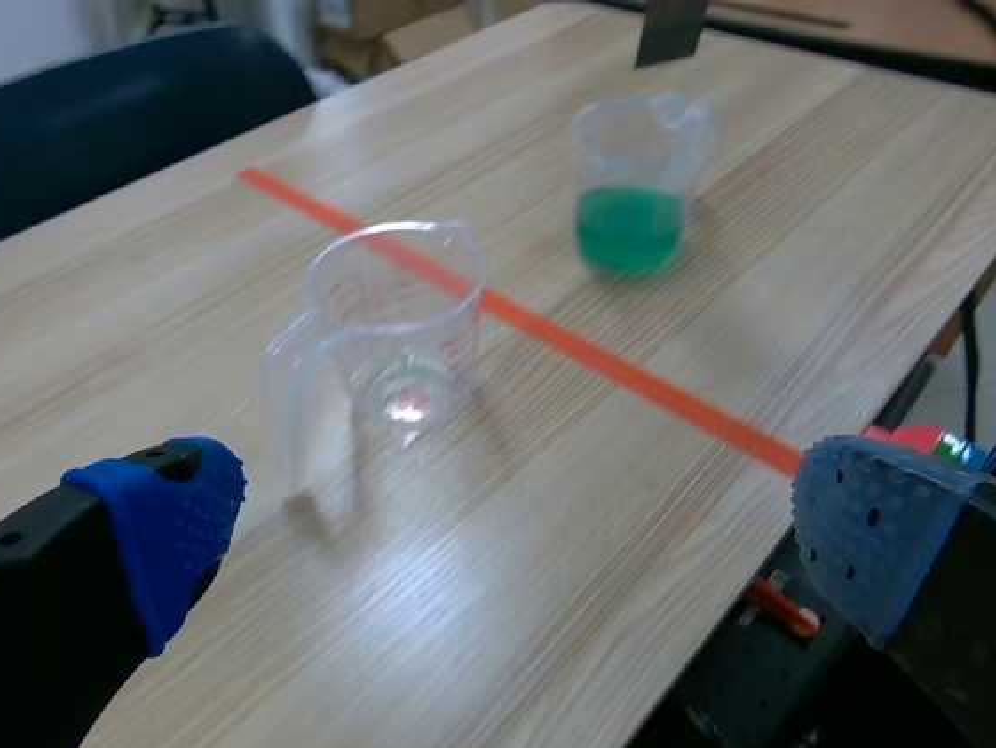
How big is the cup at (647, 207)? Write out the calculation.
True size ~ 12.0 cm
Edge pixels: (643, 95), (650, 271)
Size in the image = sqrt((650 - 643)**2 + (271 - 95)**2) = 176 px
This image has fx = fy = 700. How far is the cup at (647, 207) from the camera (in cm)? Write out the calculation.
Distance = focal length * true size / size in the image = 700 * 12.0 / 176 = 47.7 cm
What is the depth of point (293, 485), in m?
0.371
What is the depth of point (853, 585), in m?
0.097
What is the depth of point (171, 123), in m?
0.655
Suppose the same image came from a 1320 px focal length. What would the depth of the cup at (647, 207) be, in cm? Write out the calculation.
Distance = focal length * true size / size in the image = 1320 * 12.0 / 176 = 90.0 cm
